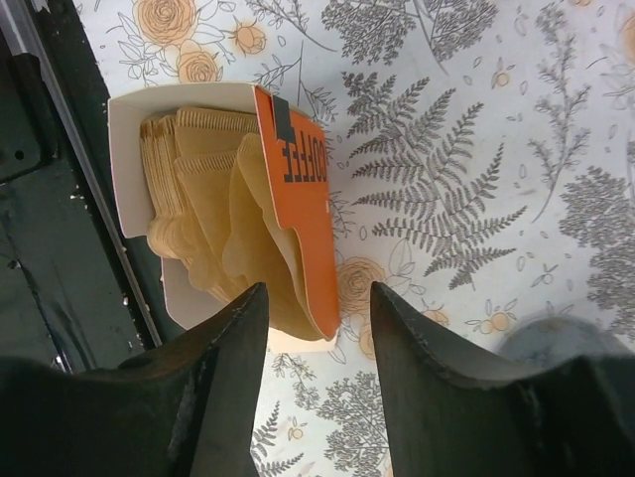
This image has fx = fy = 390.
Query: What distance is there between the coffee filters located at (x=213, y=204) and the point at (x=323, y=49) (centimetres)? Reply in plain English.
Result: The direct distance between the coffee filters located at (x=213, y=204) and the point at (x=323, y=49) works out to 14.8 cm.
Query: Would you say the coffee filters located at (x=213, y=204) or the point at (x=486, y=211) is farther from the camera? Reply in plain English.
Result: Between the coffee filters located at (x=213, y=204) and the point at (x=486, y=211), the more distant from the lens is the point at (x=486, y=211).
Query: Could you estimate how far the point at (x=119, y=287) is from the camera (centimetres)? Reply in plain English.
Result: The camera is separated from the point at (x=119, y=287) by 27.2 cm.
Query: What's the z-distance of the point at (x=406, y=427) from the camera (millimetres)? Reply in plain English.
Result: The distance from the camera to the point at (x=406, y=427) is 88 mm.
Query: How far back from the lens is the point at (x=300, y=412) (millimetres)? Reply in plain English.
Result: The range from the camera to the point at (x=300, y=412) is 276 mm.
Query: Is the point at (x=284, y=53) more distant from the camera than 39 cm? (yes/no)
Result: No
